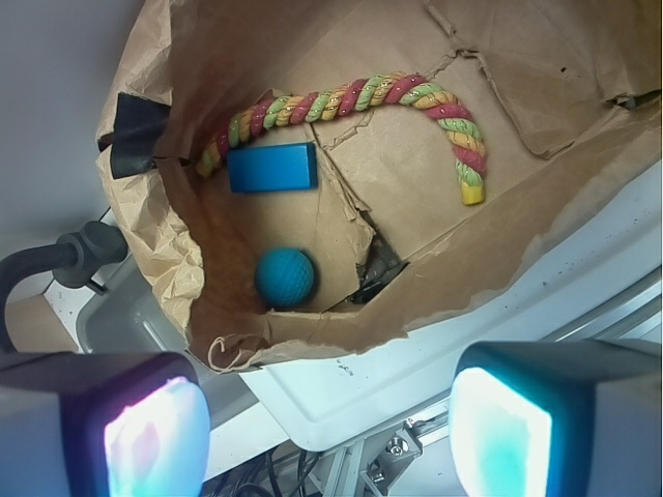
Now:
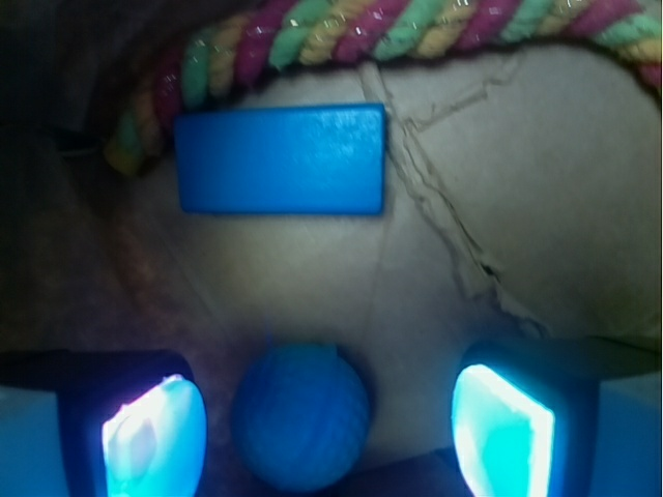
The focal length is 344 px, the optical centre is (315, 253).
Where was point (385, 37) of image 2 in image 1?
[307, 115]
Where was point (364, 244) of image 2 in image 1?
[310, 202]
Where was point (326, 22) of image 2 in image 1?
[283, 111]
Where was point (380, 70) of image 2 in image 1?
[311, 125]
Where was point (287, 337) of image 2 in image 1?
[280, 248]
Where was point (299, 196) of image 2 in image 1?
[278, 182]
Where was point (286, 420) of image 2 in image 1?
[273, 271]
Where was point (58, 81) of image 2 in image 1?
[179, 140]
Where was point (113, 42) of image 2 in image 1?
[198, 120]
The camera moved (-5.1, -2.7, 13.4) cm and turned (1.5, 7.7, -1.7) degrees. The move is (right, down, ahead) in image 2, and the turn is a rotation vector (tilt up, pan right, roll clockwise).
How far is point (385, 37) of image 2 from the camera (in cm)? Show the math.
Same point in image 1: (307, 115)
Lens distortion: too large to triangulate
Estimated depth ≈ 8.8 cm
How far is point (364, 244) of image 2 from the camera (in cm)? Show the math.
Same point in image 1: (310, 202)
Lens distortion: small
With the camera's turn undone = (310, 202) rotated by (-1.5, -7.7, 1.7) degrees = (265, 210)
Disparity in x = 265 − 364 = -99 px
Pixels from centre = 265 − 315 = -50 px
Depth = (focal length × move right − pixels from centre × move ahead) / disparity = (344 × (-5.1) − (-50) × 13.4) / (-99) = (-1754.4 − (-670)) / (-99) = -1084.4 / (-99) = 11.0 cm
